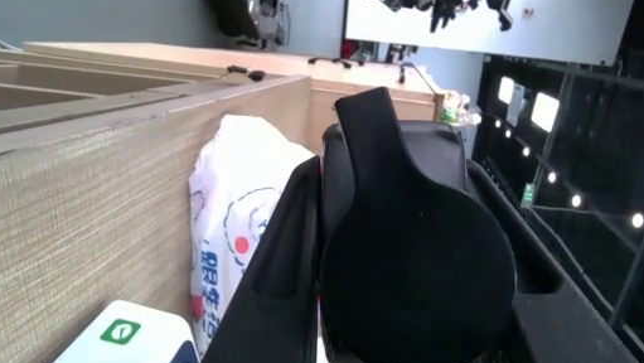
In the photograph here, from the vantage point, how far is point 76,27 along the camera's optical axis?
113.8 centimetres

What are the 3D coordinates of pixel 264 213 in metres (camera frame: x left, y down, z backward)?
(0.047, 0.027, -0.346)

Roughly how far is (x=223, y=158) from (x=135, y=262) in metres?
0.116

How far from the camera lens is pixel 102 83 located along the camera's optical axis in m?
0.823

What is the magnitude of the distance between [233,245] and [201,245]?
0.035 metres

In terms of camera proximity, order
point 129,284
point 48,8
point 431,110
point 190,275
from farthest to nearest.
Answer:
1. point 48,8
2. point 431,110
3. point 190,275
4. point 129,284

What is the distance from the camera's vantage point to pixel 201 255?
1.220 feet

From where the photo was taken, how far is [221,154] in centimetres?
37.3

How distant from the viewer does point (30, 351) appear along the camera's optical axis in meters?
0.218

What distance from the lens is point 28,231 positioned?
20.5cm

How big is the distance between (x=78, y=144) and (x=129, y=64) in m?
0.709

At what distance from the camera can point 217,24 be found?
73.07 inches

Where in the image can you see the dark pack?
[407,257]

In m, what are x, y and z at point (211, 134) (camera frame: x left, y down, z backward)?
(0.102, -0.044, -0.393)

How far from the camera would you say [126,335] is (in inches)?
9.70

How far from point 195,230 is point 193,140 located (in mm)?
79

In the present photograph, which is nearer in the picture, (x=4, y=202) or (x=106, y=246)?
(x=4, y=202)

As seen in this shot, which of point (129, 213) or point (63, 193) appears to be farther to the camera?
point (129, 213)
